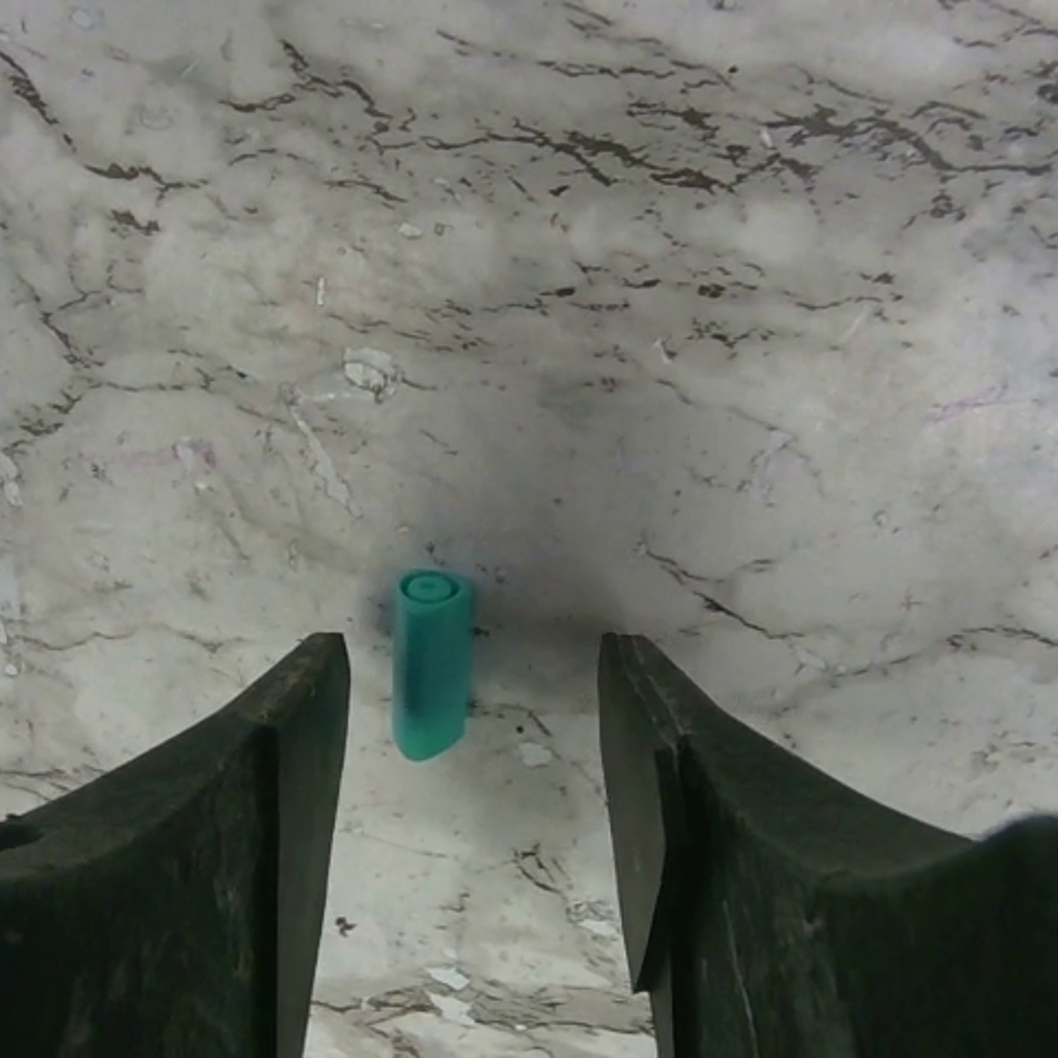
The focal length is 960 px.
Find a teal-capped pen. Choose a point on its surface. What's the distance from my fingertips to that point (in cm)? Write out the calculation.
Where the fingertips would meet: pixel (476, 653), depth ≈ 14.9 cm
Teal-capped pen: pixel (433, 673), depth ≈ 15.5 cm
Forward = object depth - fingertip depth = 15.5 - 14.9 = 0.6 cm
Right of the fingertips ≈ -0.7 cm
Down from the fingertips ≈ 0.4 cm
Straight-line distance = √(forward² + right² + down²) = √(0.6² + (-0.7)² + 0.4²) = 1.0 cm
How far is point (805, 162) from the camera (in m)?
0.12
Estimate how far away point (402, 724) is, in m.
0.16
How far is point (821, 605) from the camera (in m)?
0.15
